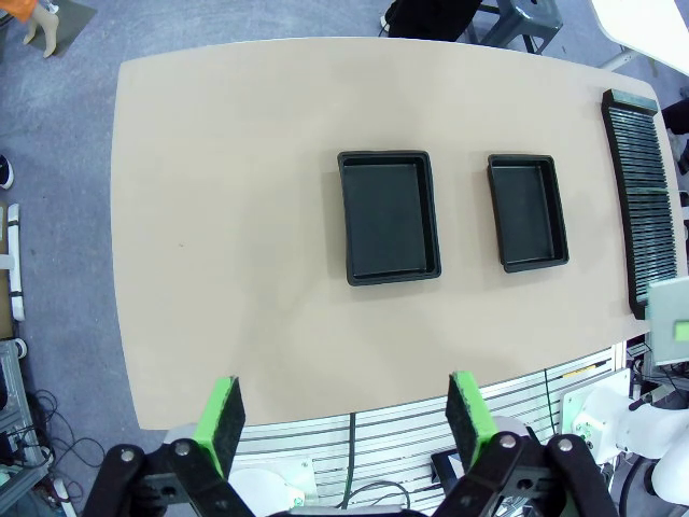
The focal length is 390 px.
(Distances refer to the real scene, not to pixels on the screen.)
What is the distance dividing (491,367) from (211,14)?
1.671 metres

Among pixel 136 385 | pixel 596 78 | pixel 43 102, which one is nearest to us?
pixel 136 385

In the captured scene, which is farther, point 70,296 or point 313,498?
point 70,296

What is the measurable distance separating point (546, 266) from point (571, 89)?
1.268ft

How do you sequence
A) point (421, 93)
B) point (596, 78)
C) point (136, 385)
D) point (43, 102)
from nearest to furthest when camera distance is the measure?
point (136, 385) < point (421, 93) < point (596, 78) < point (43, 102)

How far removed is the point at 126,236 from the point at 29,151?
1.347 m

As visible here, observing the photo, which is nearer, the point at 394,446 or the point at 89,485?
the point at 394,446

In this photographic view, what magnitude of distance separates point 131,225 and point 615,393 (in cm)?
105.9

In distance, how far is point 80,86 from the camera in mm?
1263

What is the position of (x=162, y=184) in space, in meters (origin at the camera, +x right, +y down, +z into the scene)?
(-0.270, -0.116, 0.522)

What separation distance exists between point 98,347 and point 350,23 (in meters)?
1.714

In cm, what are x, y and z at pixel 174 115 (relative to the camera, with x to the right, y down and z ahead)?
(-26.0, -22.6, 52.5)

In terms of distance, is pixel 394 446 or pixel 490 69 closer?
pixel 490 69

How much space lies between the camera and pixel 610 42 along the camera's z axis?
5.796 feet

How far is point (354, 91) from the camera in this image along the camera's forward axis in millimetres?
569

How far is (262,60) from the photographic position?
547mm

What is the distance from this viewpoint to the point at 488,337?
0.595 metres

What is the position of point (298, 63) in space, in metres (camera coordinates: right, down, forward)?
(-0.073, -0.317, 0.556)

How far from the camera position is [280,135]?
550 mm

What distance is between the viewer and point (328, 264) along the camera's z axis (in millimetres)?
558

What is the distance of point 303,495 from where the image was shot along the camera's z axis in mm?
660

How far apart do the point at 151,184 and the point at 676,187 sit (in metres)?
1.119

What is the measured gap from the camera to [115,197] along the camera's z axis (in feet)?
1.673
